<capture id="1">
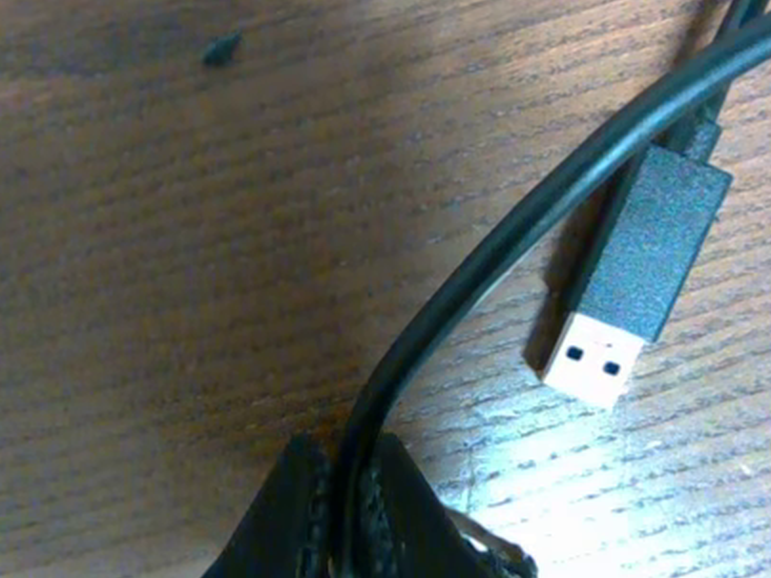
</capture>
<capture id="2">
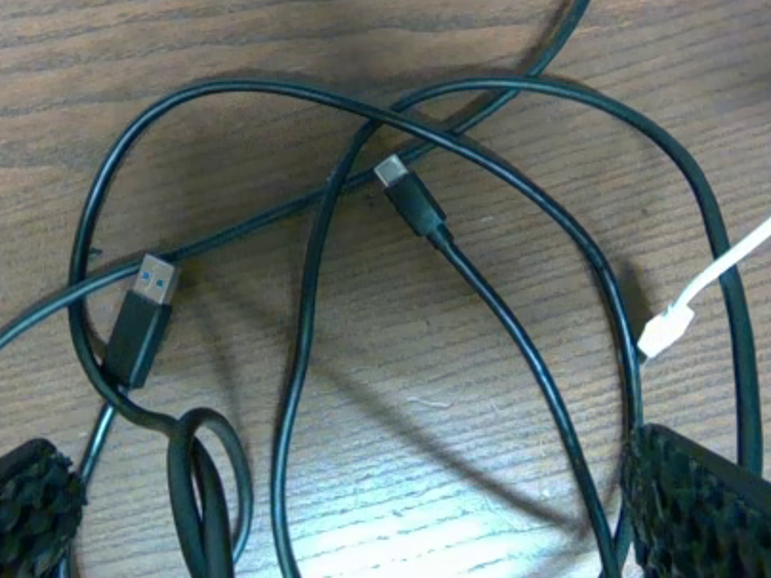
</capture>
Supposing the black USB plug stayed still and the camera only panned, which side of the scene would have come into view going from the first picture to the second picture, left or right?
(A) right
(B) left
(A) right
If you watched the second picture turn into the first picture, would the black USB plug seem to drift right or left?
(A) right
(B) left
(A) right
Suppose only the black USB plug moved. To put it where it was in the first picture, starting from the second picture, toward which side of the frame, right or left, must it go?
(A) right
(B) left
(A) right
